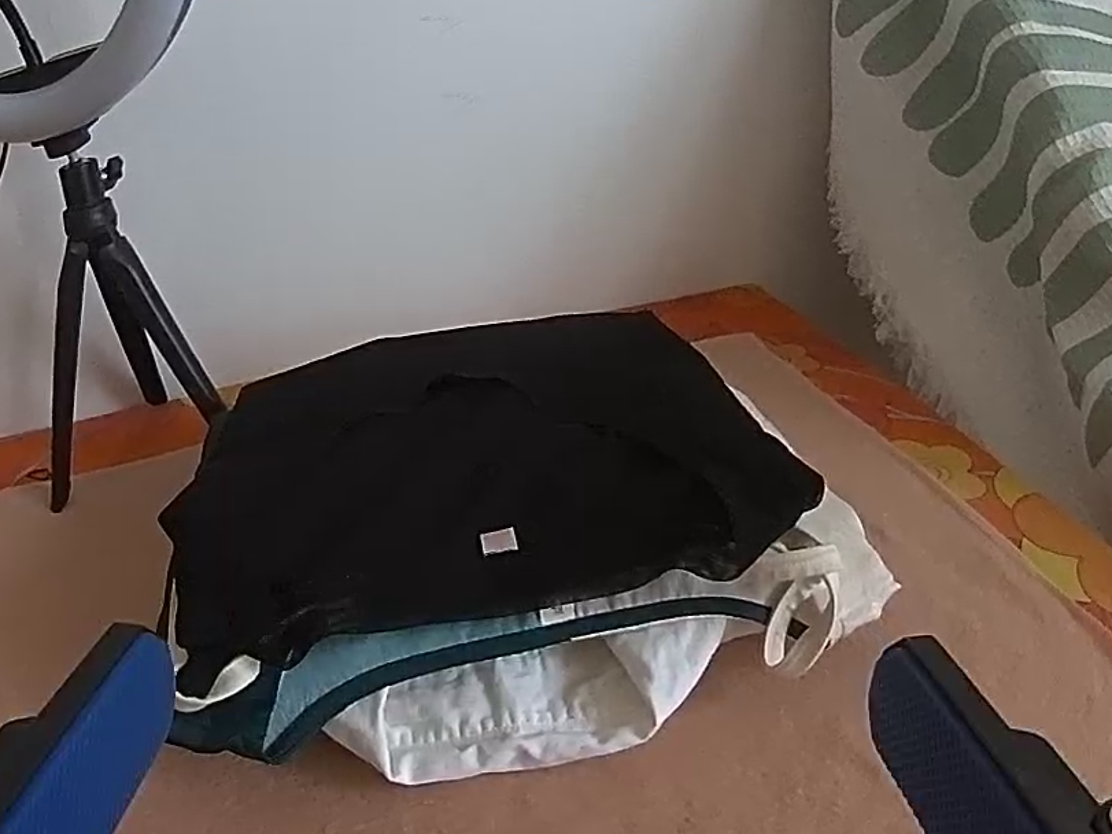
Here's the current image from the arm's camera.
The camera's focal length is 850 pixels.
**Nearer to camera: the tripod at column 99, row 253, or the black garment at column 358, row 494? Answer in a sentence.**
Out of the tripod at column 99, row 253 and the black garment at column 358, row 494, closest to the camera is the black garment.

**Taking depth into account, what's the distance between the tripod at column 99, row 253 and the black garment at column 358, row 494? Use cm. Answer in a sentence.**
The distance from the tripod at column 99, row 253 to the black garment at column 358, row 494 is 23.9 cm.

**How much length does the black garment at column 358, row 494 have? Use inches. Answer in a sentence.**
At full length, the black garment at column 358, row 494 measures close to 9.8 in.

